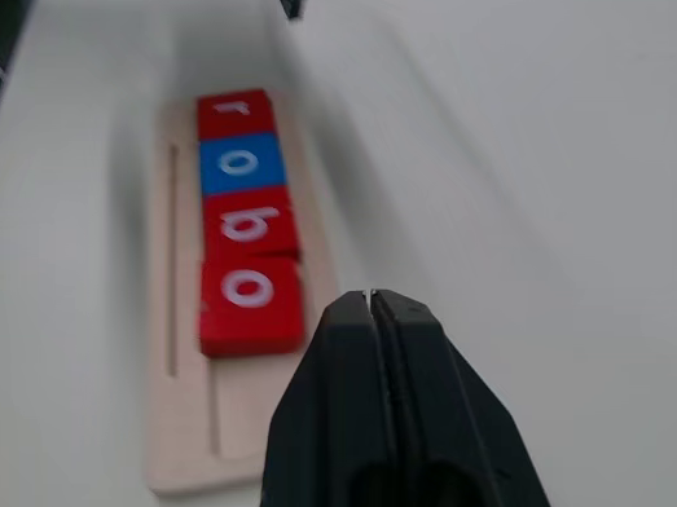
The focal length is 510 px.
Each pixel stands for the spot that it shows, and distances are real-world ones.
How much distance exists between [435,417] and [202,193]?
144mm

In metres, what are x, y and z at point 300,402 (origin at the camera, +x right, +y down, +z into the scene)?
(-0.005, 0.020, 0.069)

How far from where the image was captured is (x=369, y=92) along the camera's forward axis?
0.253m

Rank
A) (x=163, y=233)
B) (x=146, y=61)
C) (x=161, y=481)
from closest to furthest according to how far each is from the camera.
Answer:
(x=161, y=481) < (x=163, y=233) < (x=146, y=61)

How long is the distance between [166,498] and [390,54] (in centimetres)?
23.4

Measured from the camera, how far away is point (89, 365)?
158 millimetres

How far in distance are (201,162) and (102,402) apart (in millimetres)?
94

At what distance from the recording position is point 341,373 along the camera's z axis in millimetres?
68

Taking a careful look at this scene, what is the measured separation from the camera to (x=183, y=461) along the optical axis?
5.53 inches

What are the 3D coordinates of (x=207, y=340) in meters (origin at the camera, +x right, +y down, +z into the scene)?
(-0.038, 0.026, 0.148)

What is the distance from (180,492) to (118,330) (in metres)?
0.059

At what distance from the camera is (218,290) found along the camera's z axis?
0.519 ft

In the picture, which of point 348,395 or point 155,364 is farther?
point 155,364

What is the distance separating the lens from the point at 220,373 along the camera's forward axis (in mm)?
157

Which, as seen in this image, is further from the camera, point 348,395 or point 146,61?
point 146,61

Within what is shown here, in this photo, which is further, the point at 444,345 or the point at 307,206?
the point at 307,206

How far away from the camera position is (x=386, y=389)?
0.218ft

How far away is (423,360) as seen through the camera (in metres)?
0.070

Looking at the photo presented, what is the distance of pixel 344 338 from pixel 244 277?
93 millimetres

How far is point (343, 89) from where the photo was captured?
0.832 feet

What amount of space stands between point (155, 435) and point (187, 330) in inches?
1.37

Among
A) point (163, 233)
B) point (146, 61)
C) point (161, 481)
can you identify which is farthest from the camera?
point (146, 61)

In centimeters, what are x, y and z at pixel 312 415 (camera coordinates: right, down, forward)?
(-0.3, 2.1, 6.5)
